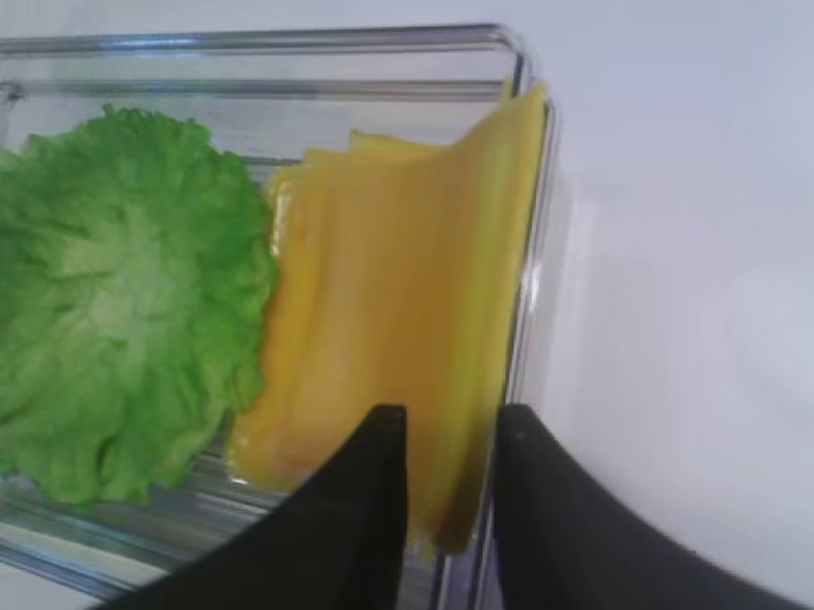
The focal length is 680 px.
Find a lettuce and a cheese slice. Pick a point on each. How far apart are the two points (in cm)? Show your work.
Lettuce: at (127, 293), depth ~ 21.4 cm
Cheese slice: at (407, 307), depth ~ 16.5 cm
Gap across the image ~ 9.0 cm
Depth gap = 21.4 - 16.5 = 4.9 cm
Total distance = sqrt(gap across the image**2 + depth gap**2) = sqrt(9.0**2 + 4.9**2) = 10.2 cm
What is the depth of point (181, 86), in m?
0.21
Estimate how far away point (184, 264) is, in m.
0.20
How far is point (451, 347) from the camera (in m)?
0.14
